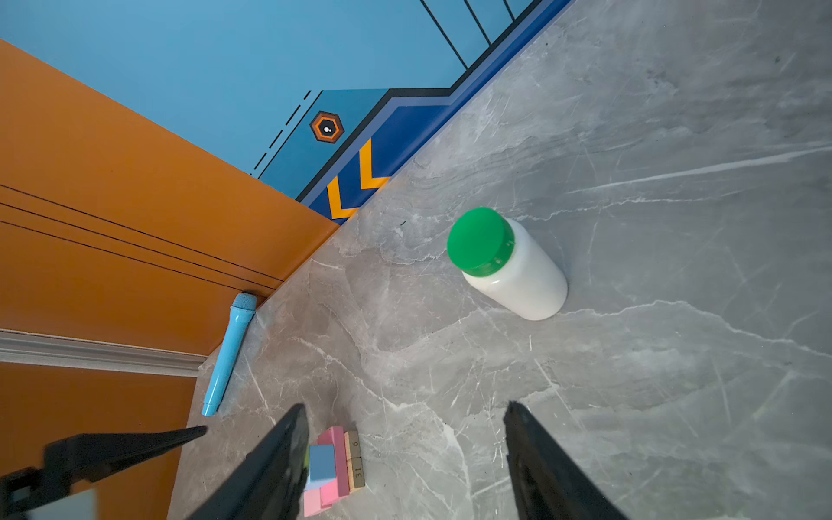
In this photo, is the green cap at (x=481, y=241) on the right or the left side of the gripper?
right
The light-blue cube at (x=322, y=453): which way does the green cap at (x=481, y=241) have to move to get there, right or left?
left
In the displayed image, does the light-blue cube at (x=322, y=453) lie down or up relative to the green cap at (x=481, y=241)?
down
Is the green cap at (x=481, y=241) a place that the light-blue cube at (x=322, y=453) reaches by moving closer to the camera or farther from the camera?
closer
